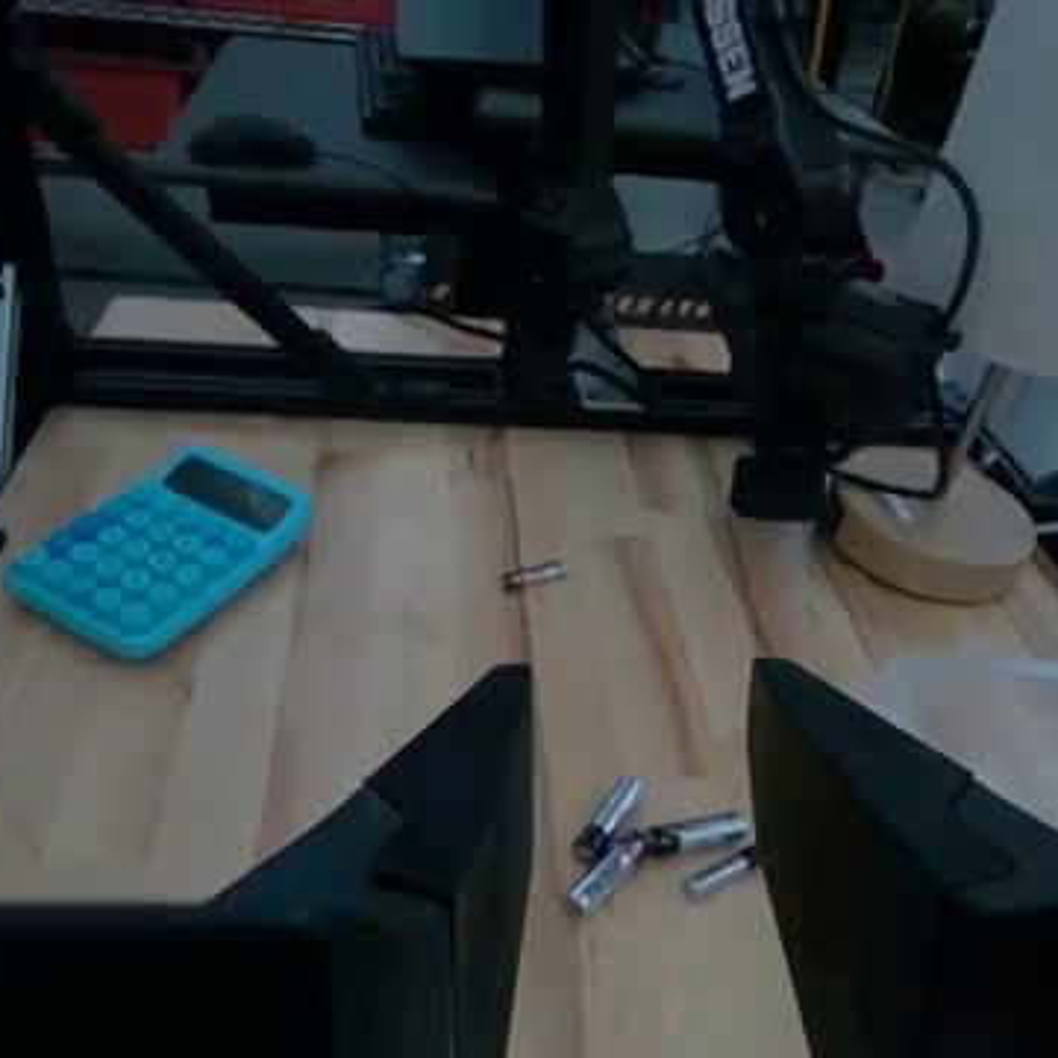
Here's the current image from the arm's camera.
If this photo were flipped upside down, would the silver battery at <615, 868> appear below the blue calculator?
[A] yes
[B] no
[B] no
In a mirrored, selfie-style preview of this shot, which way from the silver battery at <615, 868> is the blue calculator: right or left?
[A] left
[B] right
[B] right
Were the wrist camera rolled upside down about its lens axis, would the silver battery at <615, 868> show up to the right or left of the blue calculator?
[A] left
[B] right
[A] left
